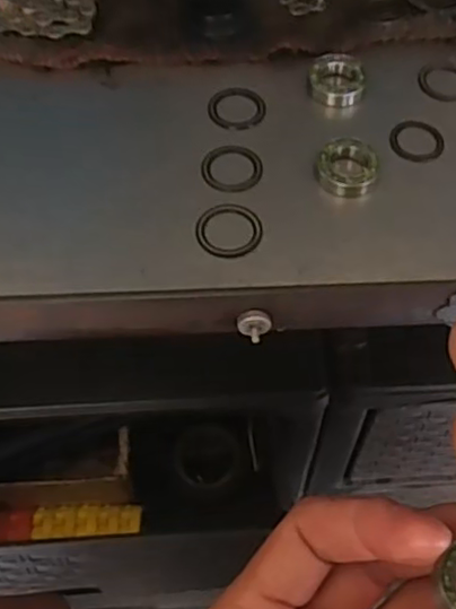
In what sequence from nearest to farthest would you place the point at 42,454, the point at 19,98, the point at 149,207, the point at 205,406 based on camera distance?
1. the point at 149,207
2. the point at 19,98
3. the point at 205,406
4. the point at 42,454

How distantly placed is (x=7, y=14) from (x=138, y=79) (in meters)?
0.072

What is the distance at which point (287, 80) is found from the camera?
324 millimetres

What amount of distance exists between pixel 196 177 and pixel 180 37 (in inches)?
3.26

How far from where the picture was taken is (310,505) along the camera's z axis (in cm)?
21.4

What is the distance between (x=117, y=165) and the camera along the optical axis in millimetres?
298

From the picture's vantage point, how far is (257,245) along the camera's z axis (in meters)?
0.274

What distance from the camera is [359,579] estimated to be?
0.217 meters

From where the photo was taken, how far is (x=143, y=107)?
31.5 centimetres

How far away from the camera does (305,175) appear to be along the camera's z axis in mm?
296

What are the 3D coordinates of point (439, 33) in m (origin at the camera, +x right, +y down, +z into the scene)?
(0.101, -0.130, 0.335)

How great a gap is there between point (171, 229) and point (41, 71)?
0.364 ft

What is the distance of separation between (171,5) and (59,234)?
14.0cm

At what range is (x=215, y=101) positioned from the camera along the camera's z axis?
0.314 m

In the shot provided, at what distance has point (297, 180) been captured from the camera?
0.294m

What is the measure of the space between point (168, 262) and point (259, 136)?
0.262 ft

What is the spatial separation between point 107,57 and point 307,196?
11.7 centimetres

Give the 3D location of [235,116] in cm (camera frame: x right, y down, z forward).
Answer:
(0.4, -8.2, 31.3)

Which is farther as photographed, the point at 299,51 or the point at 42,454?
the point at 42,454

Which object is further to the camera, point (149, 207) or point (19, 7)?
point (19, 7)

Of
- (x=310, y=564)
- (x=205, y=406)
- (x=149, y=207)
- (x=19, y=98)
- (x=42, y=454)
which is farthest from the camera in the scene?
(x=42, y=454)

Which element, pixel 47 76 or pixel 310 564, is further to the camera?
pixel 47 76

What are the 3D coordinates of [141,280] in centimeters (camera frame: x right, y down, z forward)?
(-3.2, -0.9, 26.3)
